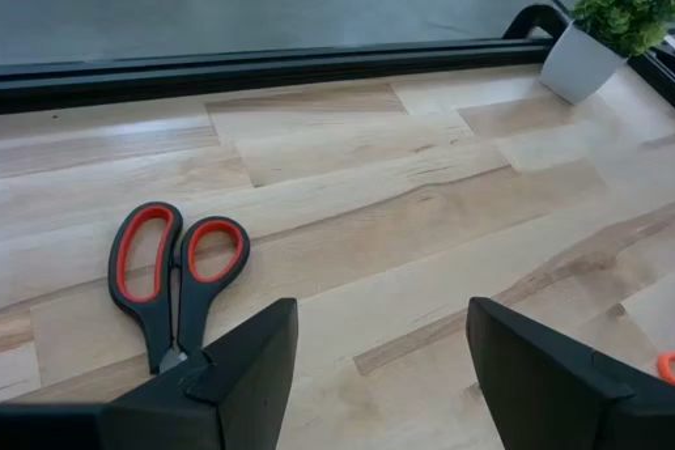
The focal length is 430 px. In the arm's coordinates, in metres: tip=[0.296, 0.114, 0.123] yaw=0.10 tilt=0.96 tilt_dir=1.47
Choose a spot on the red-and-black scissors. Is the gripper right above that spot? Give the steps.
Red-and-black scissors: pixel (151, 308)
Where the gripper would land: (295, 416)
Gap right in the picture ≈ -0.081 m
Gap up in the picture ≈ 0.047 m
Picture right, in the arm's axes = (cos(yaw), sin(yaw)) = (cos(0.10), sin(0.10)) = (0.995, 0.100)
Picture up, in the arm's axes = (-sin(yaw), cos(yaw)) = (-0.100, 0.995)
Move = gap right × picture right + gap up × picture up = -0.081 × (0.995, 0.100) + 0.047 × (-0.100, 0.995) = (-0.085, 0.039) m
New position = tip + move = (0.296, 0.114) + (-0.085, 0.039) = (0.211, 0.153) m
Length of the move = √((-0.085)² + 0.039²) = 0.094 m
Lined up (within 0.02 m)? 0.094 ≥ 0.02, so no
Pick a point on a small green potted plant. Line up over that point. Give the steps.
Small green potted plant: pixel (619, 26)
Where the gripper would land: (295, 416)
Gap right in the picture ≈ 0.272 m
Gap up in the picture ≈ 0.343 m
Picture right, in the arm's axes = (cos(yaw), sin(yaw)) = (cos(0.10), sin(0.10)) = (0.995, 0.100)
Picture up, in the arm's axes = (-sin(yaw), cos(yaw)) = (-0.100, 0.995)
Move = gap right × picture right + gap up × picture up = 0.272 × (0.995, 0.100) + 0.343 × (-0.100, 0.995) = (0.236, 0.368) m
New position = tip + move = (0.296, 0.114) + (0.236, 0.368) = (0.532, 0.482) m
Length of the move = √(0.236² + 0.368²) = 0.437 m
Lined up before the move (within 0.02 m)? 0.437 ≥ 0.02, so no
